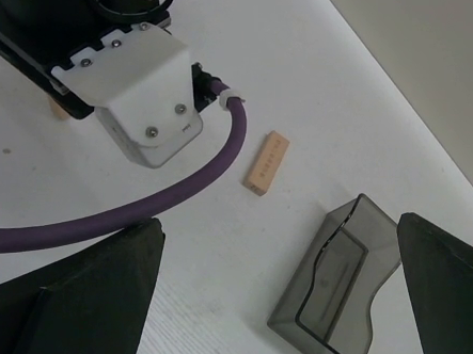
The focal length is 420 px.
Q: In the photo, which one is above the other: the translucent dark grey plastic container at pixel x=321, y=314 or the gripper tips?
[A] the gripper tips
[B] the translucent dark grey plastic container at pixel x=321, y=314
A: [A] the gripper tips
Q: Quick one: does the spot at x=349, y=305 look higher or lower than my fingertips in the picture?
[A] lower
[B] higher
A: [A] lower
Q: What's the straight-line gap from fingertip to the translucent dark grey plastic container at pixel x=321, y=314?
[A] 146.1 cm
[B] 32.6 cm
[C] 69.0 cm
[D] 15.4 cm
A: [B] 32.6 cm
